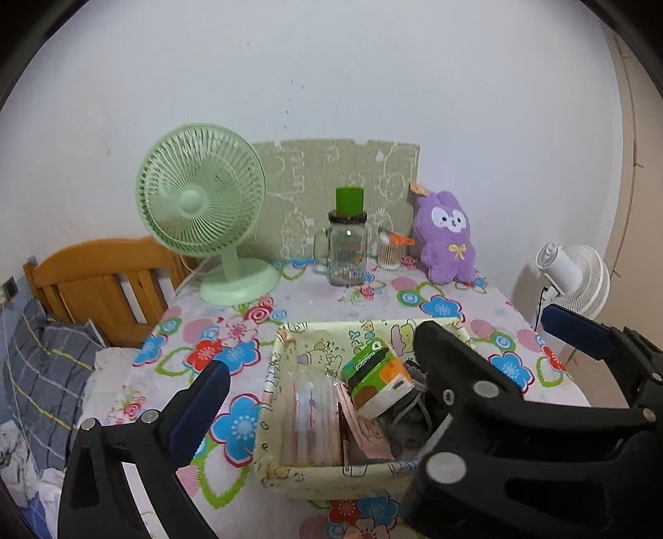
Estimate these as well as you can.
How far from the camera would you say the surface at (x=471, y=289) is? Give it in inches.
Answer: 19.5 in
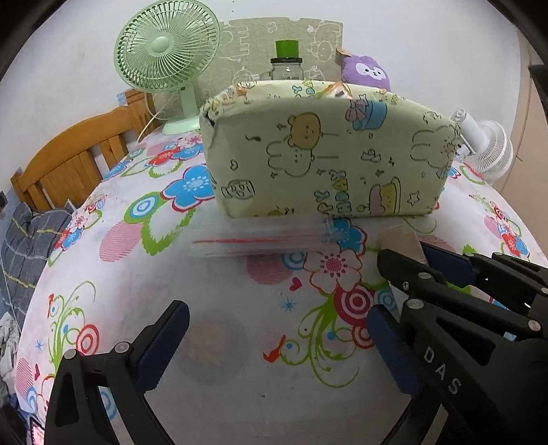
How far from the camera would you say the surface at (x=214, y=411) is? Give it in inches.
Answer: 3.0 in
